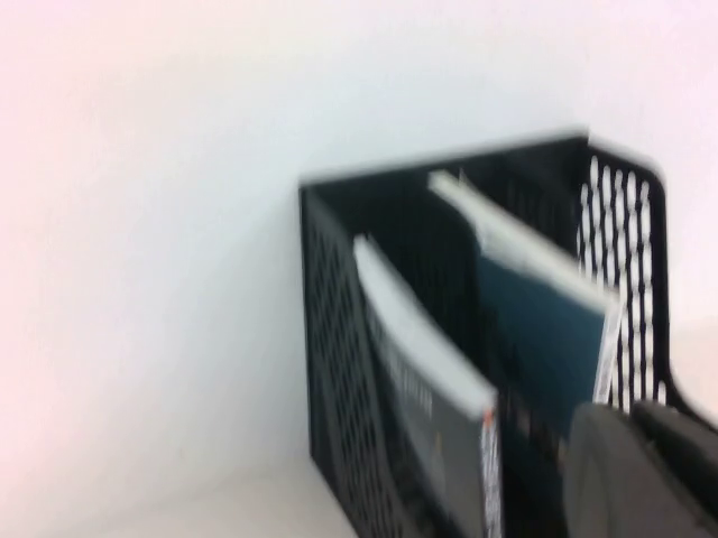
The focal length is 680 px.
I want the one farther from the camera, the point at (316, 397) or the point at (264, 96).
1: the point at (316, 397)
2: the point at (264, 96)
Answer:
1
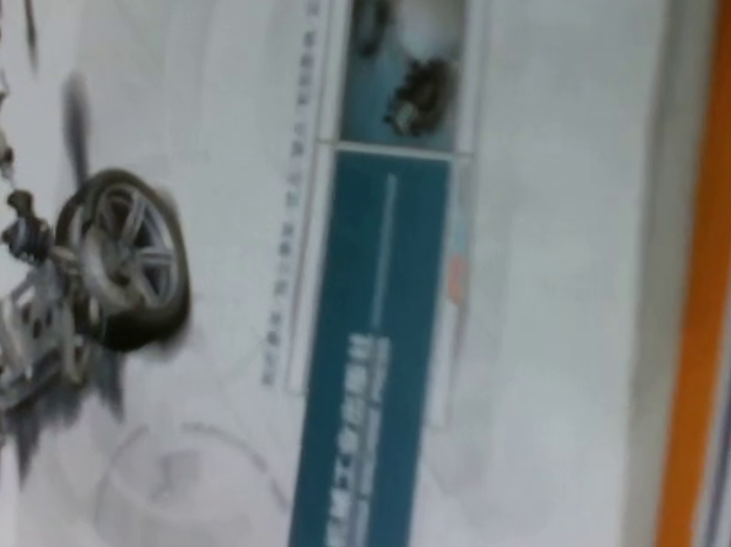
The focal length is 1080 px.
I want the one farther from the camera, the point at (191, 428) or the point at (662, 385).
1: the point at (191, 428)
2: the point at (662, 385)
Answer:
1
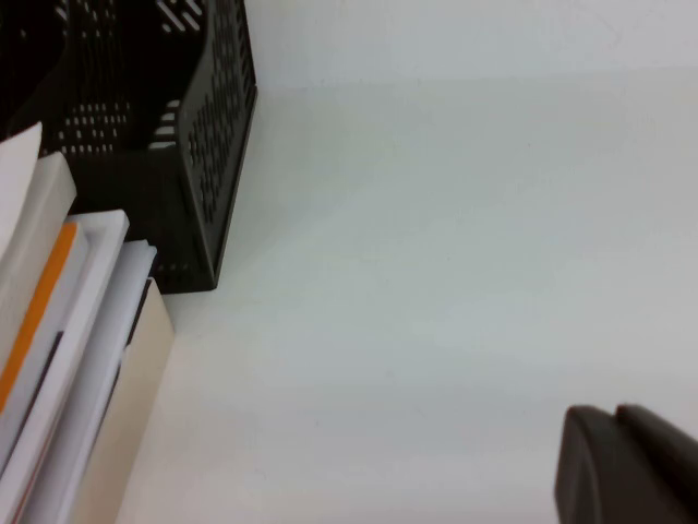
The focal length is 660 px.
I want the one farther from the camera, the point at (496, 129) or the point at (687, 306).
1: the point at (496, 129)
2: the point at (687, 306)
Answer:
1
